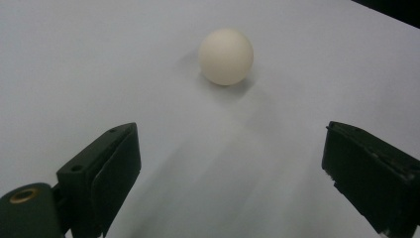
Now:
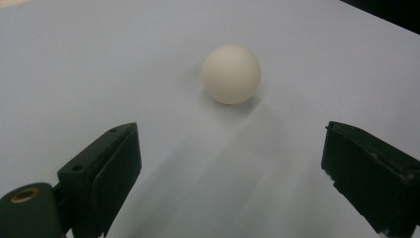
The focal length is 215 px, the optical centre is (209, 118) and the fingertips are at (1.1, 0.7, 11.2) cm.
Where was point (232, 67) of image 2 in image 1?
[226, 49]
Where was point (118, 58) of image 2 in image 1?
[118, 46]
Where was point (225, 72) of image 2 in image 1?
[220, 54]
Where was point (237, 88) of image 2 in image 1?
[231, 69]
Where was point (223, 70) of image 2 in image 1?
[218, 52]
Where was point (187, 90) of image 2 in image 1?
[185, 75]
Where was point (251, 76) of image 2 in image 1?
[244, 59]
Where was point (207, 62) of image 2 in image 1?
[203, 46]
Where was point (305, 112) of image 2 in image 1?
[298, 95]
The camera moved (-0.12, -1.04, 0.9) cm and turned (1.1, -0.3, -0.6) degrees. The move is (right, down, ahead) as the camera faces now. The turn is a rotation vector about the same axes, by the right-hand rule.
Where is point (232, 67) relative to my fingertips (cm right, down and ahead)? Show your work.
In image 1: (226, 49)
Lens distortion: small, but the point shifts too little to triangulate reliably
Depth by eye ≈ 12.8 cm
Right of the camera = (x - centre x) · depth / focal length = (232 - 209) · 12.8 / 215 = 1.4 cm
Down from the camera = (y - centre y) · depth / focal length = (67 - 118) · 12.8 / 215 = -3.0 cm
From the fingertips = (right, down, depth) - fingertips = (1.4, -3.0, 12.8) - (1.1, 0.7, 11.2) = (0.3, -3.7, 1.6) cm
Between the fingers? no
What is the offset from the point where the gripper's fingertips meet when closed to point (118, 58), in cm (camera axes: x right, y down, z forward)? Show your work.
In image 1: (118, 46)
Lens distortion: small
Without the rotation = (118, 46) rotated by (-1.1, 0.3, 0.6) degrees = (121, 50)
Disparity in y = 50 - 58 = -8 px, too small to triangulate
Depth by eye ≈ 17.0 cm
Right of the camera = (x - centre x) · depth / focal length = (118 - 209) · 17.0 / 215 = -7.2 cm
Down from the camera = (y - centre y) · depth / focal length = (58 - 118) · 17.0 / 215 = -4.7 cm
From the fingertips = (right, down, depth) - fingertips = (-7.2, -4.7, 17.0) - (1.1, 0.7, 11.2) = (-8.3, -5.4, 5.8) cm
Between the fingers? no
